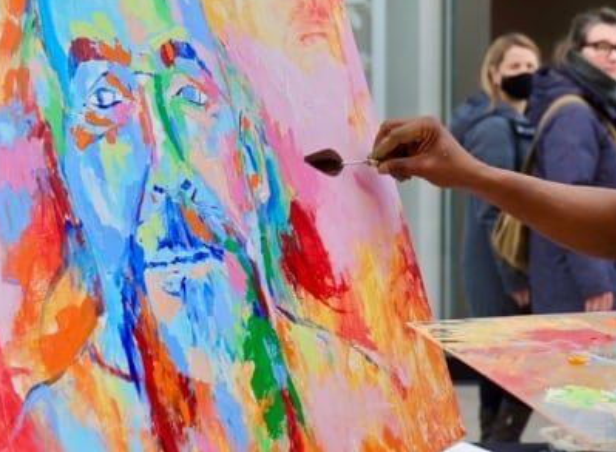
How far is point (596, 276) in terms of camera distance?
12.8 feet

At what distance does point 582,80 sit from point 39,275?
3.08m

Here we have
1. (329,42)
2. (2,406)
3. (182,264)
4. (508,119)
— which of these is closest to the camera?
(2,406)

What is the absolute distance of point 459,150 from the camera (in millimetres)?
1920

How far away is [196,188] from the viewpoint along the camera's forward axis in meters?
1.50

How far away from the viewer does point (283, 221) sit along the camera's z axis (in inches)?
64.3

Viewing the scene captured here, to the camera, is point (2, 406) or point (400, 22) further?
point (400, 22)

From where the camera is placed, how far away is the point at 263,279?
1.56 meters

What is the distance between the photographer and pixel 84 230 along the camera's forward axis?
1.33m

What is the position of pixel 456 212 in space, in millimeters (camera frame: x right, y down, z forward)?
(677, -64, 6260)

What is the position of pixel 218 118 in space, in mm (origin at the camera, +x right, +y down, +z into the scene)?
(-101, -122, 1567)

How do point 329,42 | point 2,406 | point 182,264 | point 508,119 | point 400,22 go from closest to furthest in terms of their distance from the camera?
point 2,406 → point 182,264 → point 329,42 → point 508,119 → point 400,22

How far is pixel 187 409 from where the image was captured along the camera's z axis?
139 centimetres

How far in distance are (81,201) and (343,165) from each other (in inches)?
20.3

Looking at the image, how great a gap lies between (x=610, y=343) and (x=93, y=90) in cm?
67

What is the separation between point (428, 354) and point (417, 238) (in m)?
4.39

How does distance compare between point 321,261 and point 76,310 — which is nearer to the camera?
point 76,310

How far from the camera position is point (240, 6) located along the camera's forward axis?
1.68 meters

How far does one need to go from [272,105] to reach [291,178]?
0.30 feet

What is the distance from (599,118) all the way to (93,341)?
302cm

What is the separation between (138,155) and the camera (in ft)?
4.70

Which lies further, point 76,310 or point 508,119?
point 508,119

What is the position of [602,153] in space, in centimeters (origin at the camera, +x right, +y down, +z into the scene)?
(87, -21, 401)
